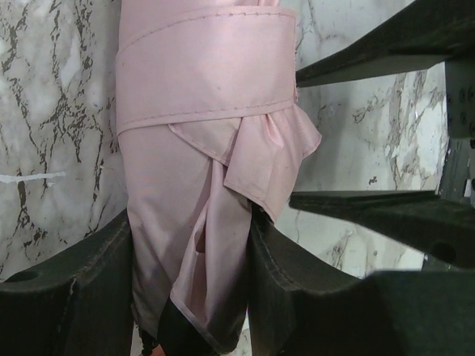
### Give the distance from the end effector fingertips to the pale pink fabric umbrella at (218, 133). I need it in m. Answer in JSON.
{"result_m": 0.057}

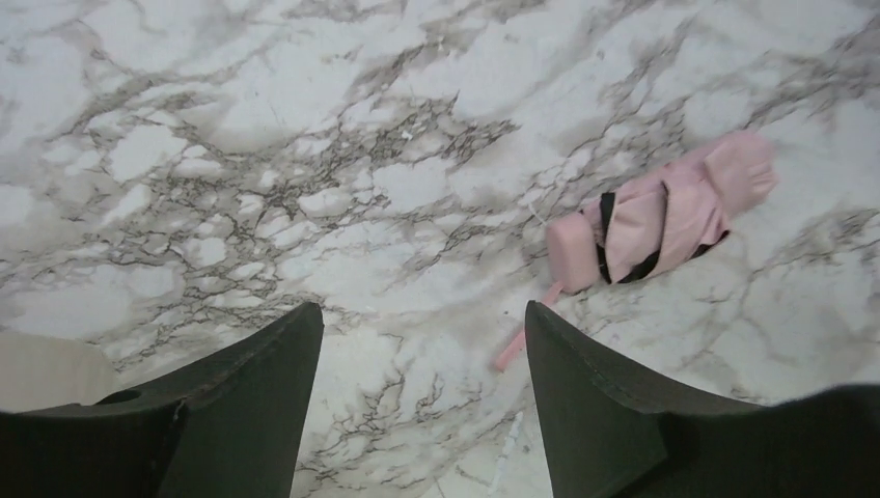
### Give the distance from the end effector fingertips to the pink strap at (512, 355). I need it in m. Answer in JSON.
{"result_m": 0.191}

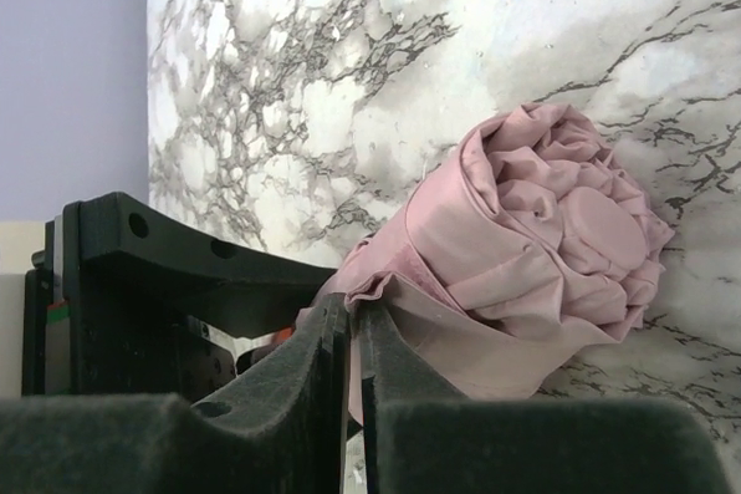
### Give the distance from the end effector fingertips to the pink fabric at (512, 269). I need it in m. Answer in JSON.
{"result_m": 0.047}

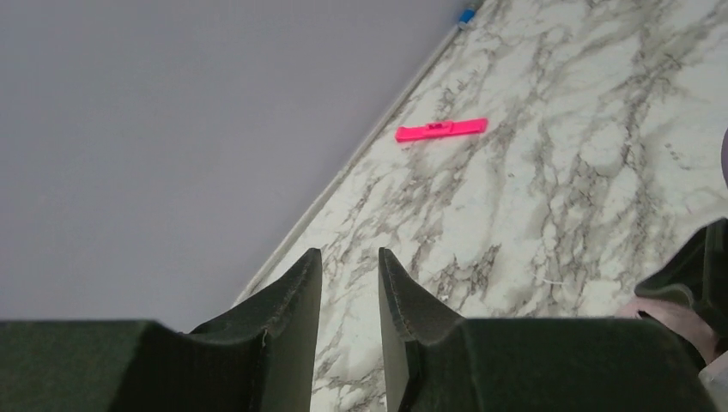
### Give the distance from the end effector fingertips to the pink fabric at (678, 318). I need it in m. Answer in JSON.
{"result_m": 0.262}

